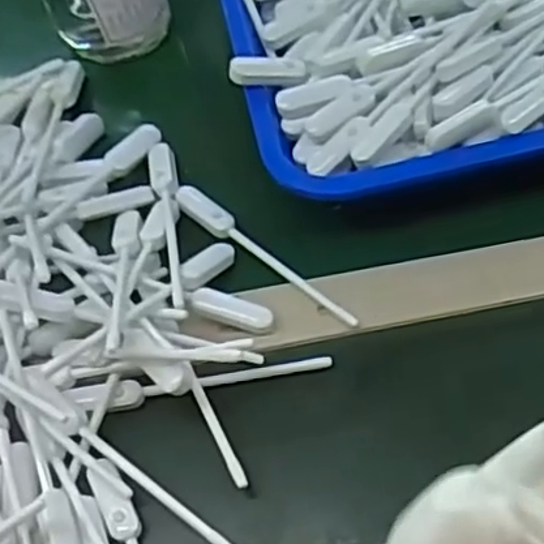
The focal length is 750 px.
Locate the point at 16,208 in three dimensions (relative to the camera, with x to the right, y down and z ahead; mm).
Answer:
(-140, -32, 467)

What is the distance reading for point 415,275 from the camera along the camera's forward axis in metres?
0.424

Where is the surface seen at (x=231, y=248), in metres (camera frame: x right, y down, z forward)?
(-0.021, -0.012, 0.455)

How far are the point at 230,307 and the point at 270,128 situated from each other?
0.353 ft

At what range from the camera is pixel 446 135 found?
42.8 cm

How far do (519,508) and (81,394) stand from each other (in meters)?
0.245

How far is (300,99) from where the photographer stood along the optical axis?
454 mm

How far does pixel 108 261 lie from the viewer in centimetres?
44.5

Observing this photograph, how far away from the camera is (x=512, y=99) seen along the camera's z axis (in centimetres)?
42.5

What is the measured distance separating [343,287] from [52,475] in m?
0.179

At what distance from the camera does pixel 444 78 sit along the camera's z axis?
442mm

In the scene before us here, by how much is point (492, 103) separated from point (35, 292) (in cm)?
26.8

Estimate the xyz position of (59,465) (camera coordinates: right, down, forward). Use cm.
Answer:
(-10.3, 9.6, 37.9)

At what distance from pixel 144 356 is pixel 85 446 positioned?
0.055 m

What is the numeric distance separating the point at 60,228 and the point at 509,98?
0.868 ft

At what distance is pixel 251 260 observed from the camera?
0.454 metres

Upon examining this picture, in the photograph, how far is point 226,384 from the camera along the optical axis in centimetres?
39.8

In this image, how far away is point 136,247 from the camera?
0.444m
